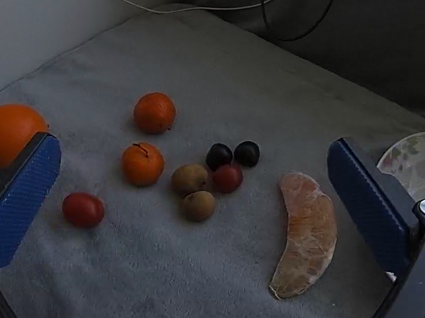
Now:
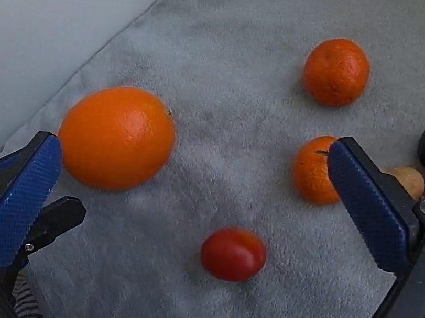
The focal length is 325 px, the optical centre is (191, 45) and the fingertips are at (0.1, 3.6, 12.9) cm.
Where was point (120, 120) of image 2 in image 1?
[17, 123]
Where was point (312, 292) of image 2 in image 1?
[136, 239]
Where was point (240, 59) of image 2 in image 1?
[96, 104]
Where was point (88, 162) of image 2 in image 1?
out of view
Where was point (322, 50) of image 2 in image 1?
[145, 98]
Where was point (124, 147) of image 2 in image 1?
[15, 139]
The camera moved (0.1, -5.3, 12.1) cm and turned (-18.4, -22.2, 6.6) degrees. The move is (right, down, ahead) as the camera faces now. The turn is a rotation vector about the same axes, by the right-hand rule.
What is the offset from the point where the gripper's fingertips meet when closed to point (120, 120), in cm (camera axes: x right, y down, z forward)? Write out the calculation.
Match in image 1: (17, 123)
Lens distortion: too large to triangulate
Depth ≈ 16.5 cm
Right of the camera ≈ -3.7 cm
Down from the camera ≈ 4.0 cm
Offset = (right, down, depth) - fingertips = (-3.7, 4.0, 16.5) - (0.1, 3.6, 12.9) = (-3.8, 0.4, 3.6) cm
Between the fingers? no
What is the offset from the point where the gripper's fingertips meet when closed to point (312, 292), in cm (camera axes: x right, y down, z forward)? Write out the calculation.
Match in image 1: (136, 239)
Lens distortion: too large to triangulate
Depth ≈ 11.8 cm
Right of the camera ≈ 6.0 cm
Down from the camera ≈ 12.3 cm
Offset = (right, down, depth) - fingertips = (6.0, 12.3, 11.8) - (0.1, 3.6, 12.9) = (5.9, 8.7, -1.1) cm
Between the fingers? no
